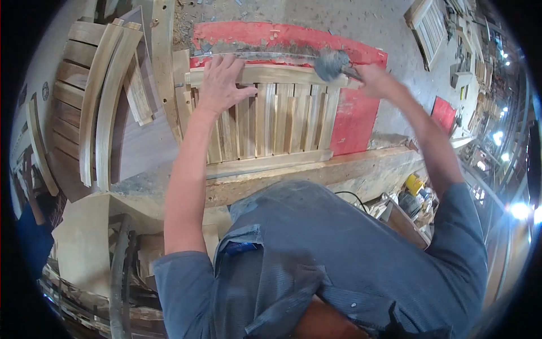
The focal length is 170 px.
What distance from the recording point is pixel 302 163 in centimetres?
57.6

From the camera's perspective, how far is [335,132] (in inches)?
22.32

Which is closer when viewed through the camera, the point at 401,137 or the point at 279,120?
the point at 279,120

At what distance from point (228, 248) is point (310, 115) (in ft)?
1.331

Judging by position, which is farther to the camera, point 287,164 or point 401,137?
point 401,137

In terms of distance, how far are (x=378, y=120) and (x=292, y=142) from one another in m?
0.395

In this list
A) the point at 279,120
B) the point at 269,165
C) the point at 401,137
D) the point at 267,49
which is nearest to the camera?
the point at 267,49

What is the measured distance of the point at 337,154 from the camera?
0.626 metres

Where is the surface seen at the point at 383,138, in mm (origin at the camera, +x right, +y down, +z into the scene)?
(486, -122, 674)

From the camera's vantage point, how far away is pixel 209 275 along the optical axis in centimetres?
20.4

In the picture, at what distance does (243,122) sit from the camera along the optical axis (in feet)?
1.444

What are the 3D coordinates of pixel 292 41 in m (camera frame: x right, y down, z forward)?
(0.042, -0.315, 0.361)

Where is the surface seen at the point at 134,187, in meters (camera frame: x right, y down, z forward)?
(-1.263, 0.203, 1.162)

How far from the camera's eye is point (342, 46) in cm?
39.6

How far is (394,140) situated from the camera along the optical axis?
71.8 cm

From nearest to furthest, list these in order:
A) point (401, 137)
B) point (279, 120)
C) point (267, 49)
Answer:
point (267, 49), point (279, 120), point (401, 137)

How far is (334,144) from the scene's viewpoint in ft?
1.959

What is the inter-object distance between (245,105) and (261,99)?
0.146ft

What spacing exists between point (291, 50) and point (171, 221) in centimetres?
46.5

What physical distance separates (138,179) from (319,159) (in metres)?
1.406

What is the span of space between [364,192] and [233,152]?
2356mm

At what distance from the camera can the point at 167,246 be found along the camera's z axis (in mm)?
240
